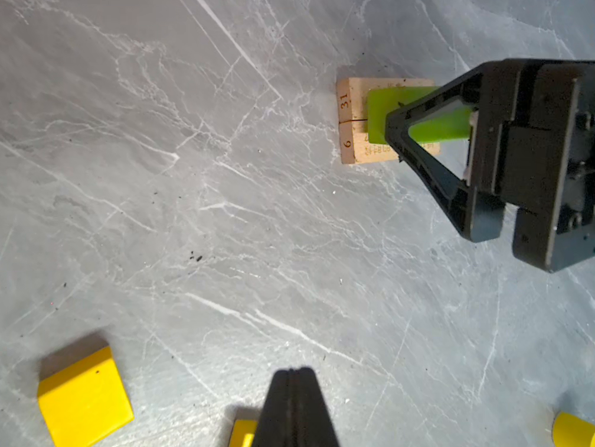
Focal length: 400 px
**Question:** Tell me if the yellow cube at pixel <82, 399> is further right than the fingers. Yes or no?
**Answer:** No.

**Question:** What's the forward offset of the yellow cube at pixel <82, 399> from the fingertips along the tool axis? Answer in a sentence.
**Answer:** It's 49 millimetres.

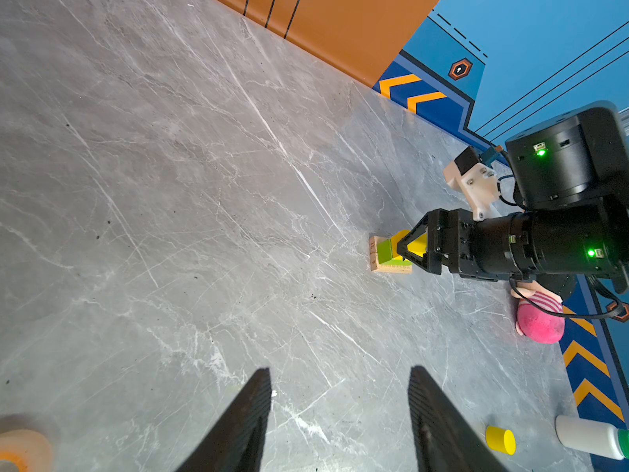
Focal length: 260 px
**Question:** Tell me if the yellow block at pixel <417, 243> is further right than the fingers. Yes or no?
**Answer:** Yes.

**Question:** What's the forward offset of the yellow block at pixel <417, 243> from the fingertips along the tool axis? Answer in a sentence.
**Answer:** It's 238 millimetres.

